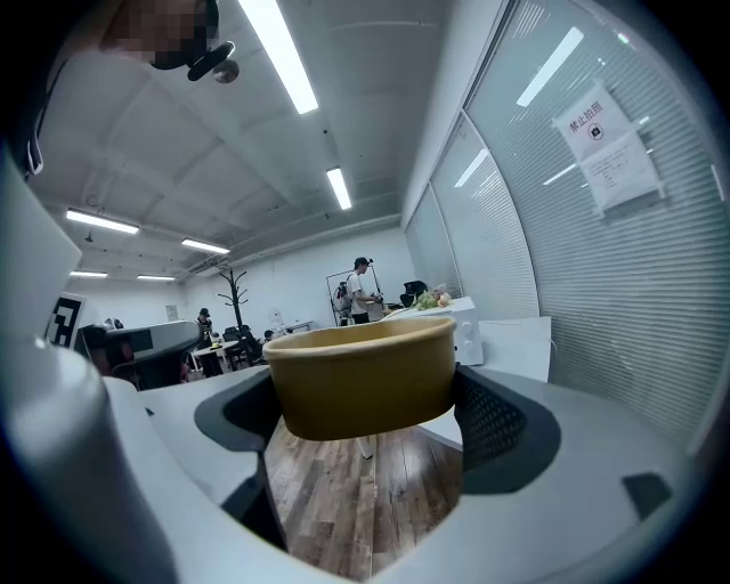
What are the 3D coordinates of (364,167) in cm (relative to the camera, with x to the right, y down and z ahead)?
(-3.0, -266.0, 330.6)

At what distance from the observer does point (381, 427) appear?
0.250 feet

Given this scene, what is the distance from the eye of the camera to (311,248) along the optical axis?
4.906 meters

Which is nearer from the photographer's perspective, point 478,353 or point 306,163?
point 478,353

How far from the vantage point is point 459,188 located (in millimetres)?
1506

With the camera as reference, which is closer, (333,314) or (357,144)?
(357,144)

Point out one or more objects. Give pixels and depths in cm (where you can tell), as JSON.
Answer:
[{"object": "person", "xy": [357, 292]}, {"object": "microwave", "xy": [463, 324], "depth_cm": 66.1}, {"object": "table", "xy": [514, 341], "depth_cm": 68.6}, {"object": "food container", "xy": [366, 375], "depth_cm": 7.5}]

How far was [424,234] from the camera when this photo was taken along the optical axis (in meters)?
2.957

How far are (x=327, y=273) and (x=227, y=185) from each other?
3302 mm

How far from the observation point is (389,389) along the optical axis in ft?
0.250

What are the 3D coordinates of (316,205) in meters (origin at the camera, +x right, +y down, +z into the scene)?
(-1.385, -2.336, 4.477)

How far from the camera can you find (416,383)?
78mm

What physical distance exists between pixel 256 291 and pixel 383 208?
4.679 m

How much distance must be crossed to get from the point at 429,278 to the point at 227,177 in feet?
15.354

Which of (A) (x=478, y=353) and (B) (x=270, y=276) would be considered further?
(B) (x=270, y=276)

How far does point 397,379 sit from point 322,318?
500.7cm

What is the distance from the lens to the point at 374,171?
3506mm

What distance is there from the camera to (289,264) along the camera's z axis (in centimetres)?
496.5
